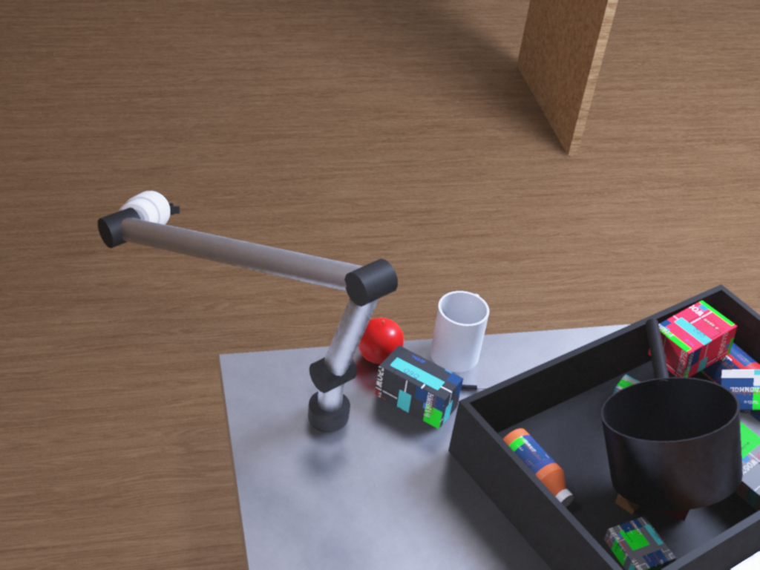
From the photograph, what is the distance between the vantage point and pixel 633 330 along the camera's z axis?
6.213 feet

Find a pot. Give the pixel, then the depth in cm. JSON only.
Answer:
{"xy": [672, 418], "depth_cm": 175.2}

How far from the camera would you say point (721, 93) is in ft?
13.381

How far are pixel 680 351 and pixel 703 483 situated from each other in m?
0.324

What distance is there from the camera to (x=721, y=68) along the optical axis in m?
4.219

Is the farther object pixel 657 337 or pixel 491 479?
pixel 657 337

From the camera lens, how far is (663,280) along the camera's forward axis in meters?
3.216

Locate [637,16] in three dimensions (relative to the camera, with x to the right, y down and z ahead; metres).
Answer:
(1.044, -1.086, 4.478)

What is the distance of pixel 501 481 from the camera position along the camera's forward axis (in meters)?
1.691

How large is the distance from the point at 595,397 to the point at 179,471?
104.8 cm

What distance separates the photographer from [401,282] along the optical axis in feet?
10.148

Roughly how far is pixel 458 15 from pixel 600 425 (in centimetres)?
277.7

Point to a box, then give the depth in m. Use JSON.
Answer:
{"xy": [639, 545], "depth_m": 1.660}

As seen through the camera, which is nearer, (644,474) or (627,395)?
(644,474)

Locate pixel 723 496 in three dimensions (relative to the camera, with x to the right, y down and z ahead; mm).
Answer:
(496, 305, 1599)

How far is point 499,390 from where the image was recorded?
1.753 metres

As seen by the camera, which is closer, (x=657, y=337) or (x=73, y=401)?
(x=657, y=337)

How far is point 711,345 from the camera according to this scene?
186.7 centimetres

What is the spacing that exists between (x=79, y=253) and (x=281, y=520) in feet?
5.256
